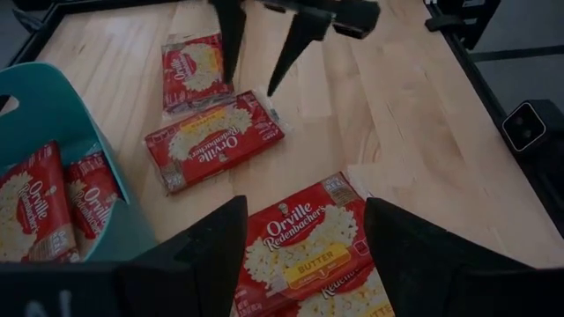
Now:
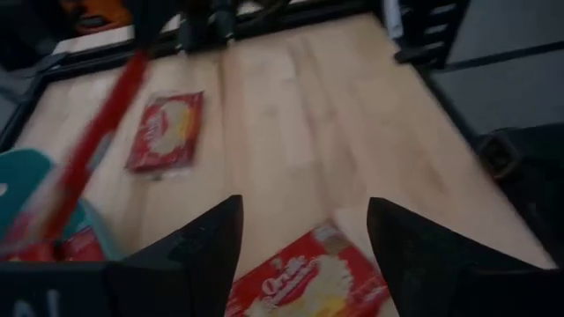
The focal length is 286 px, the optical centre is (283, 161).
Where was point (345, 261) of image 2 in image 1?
[352, 213]
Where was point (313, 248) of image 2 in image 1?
[321, 198]
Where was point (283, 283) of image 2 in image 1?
[287, 226]
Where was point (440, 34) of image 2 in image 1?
[477, 7]
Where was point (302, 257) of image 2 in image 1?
[309, 205]
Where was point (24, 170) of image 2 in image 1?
[38, 87]
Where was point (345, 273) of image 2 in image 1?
[350, 223]
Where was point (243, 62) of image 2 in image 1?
[267, 12]
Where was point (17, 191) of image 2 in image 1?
[29, 108]
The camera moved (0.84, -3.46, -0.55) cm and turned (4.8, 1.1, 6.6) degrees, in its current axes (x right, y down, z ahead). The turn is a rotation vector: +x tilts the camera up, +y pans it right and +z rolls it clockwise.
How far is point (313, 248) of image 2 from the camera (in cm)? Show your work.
Same point in image 1: (321, 198)
Lens distortion: small
With the camera's turn undone = (321, 198) rotated by (-4.8, -1.1, -6.6) degrees = (321, 218)
Disparity in y = 218 − 248 = -30 px
Pixels from centre = 218 − 161 = 57 px
Depth = (focal length × move down − pixels from centre × move ahead) / disparity = (286 × (-3.46) − 57 × (-0.55)) / (-30) = (-989.56 − (-31.35)) / (-30) = -958.21 / (-30) = 31.9 cm
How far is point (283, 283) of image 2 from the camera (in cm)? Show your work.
Same point in image 1: (287, 226)
Lens distortion: small
With the camera's turn undone = (287, 226) rotated by (-4.8, -1.1, -6.6) degrees = (291, 251)
Disparity in y = 251 − 283 = -32 px
Pixels from centre = 251 − 161 = 90 px
Depth = (focal length × move down − pixels from centre × move ahead) / disparity = (286 × (-3.46) − 90 × (-0.55)) / (-32) = (-989.56 − (-49.5)) / (-32) = -940.06 / (-32) = 29.4 cm
